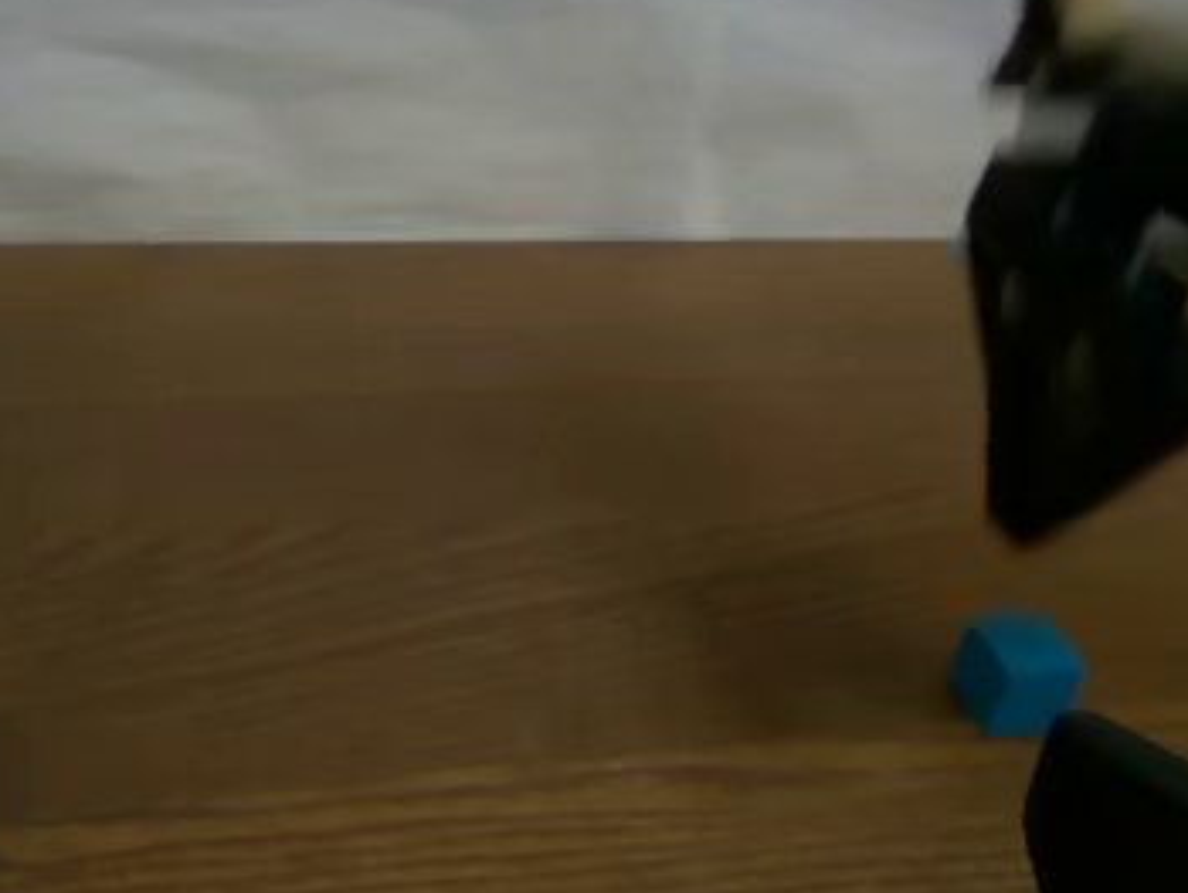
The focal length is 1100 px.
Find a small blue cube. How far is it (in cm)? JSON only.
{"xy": [1023, 670], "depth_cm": 33.0}
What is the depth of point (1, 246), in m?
0.600
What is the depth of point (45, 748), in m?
0.312
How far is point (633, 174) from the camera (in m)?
0.655
